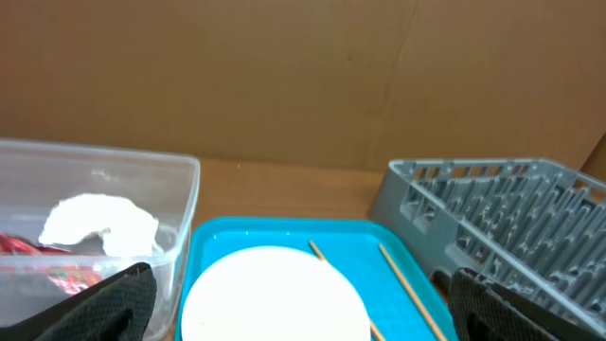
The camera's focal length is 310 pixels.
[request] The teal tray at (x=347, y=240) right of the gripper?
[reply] yes
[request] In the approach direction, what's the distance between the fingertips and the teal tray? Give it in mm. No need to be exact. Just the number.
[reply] 303
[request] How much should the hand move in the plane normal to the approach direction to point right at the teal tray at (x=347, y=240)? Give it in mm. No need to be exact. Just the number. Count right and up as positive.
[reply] [66, -226]
